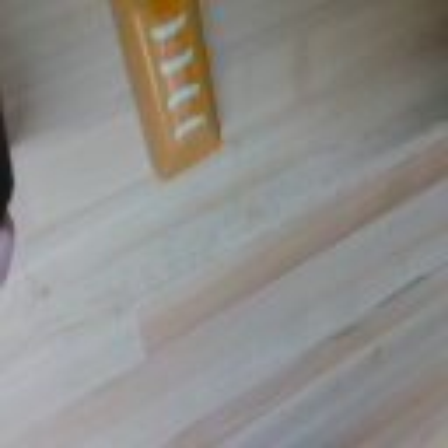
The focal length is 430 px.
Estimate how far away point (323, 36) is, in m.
0.327
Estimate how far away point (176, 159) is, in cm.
28.2
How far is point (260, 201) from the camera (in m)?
0.349
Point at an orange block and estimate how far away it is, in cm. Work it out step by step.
Location: (162, 47)
Opposite edges: (134, 91), (209, 72)
Apparent span = √((209 − 134)² + (91 − 72)²) = 77 px
Real span ≈ 4.7 cm
Depth = focal length × real span ÷ apparent span = 430 × 4.7 ÷ 77 = 26.2 cm
